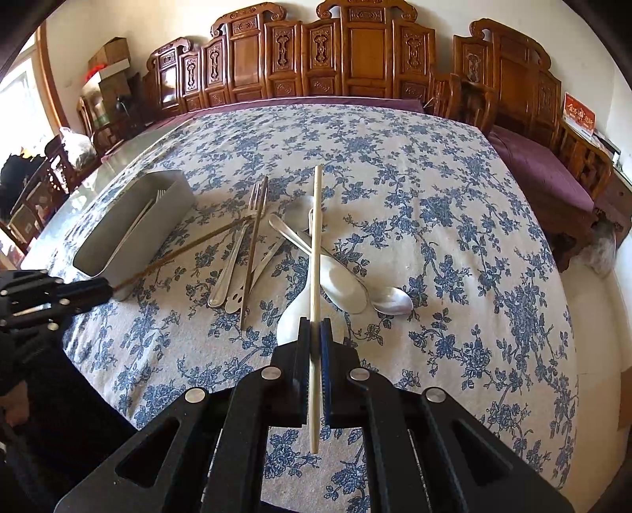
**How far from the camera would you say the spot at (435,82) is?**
Maybe 73.7 cm.

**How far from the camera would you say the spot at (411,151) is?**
Maybe 38.8 cm.

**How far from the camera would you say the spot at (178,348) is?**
Maybe 19.9 cm.

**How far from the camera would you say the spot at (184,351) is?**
Maybe 19.7 cm.

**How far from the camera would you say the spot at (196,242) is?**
Maybe 28.4 cm.

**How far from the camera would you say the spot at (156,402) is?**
Maybe 16.4 cm.

